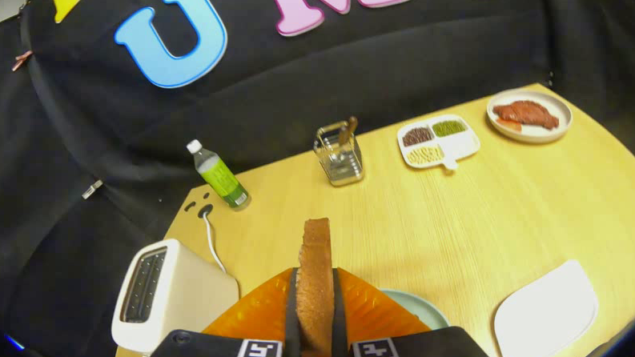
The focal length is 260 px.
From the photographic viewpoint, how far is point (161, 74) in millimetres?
577

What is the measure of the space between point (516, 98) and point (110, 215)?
4.577 feet

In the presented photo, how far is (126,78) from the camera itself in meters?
0.575

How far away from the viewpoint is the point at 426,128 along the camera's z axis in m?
0.525

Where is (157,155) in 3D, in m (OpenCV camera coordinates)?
(-0.541, -0.082, 0.768)

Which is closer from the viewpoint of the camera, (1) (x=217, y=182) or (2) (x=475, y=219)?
(2) (x=475, y=219)

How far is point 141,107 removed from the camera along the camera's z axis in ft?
2.111

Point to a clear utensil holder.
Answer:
(340, 154)

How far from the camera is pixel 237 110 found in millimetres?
658

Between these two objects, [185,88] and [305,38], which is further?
[185,88]

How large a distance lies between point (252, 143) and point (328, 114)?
23.9cm

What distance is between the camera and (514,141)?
0.402 metres

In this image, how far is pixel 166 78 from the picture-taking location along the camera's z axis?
1.924ft

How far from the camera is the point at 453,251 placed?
1.045ft

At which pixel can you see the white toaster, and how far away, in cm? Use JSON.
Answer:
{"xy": [163, 297], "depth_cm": 22.5}

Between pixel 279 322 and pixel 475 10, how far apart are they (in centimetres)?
77.9

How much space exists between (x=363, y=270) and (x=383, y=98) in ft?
1.576

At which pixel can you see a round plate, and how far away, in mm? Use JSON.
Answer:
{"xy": [530, 114], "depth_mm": 403}

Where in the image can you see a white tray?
[545,313]

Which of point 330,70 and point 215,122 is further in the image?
point 215,122

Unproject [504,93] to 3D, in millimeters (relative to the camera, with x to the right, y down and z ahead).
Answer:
(458, -232, 488)

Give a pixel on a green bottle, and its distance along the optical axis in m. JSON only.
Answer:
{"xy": [220, 176], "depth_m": 0.569}

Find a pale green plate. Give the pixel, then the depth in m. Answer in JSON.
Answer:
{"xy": [419, 309], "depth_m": 0.258}
